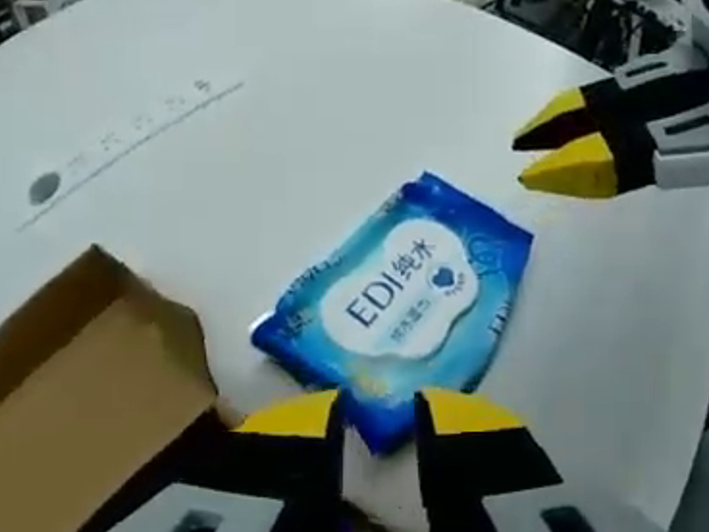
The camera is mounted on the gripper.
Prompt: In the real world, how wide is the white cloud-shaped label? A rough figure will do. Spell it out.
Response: Seven centimetres

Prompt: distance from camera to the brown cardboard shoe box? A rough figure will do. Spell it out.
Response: Nineteen centimetres

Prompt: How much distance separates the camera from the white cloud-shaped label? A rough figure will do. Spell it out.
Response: Twenty-four centimetres

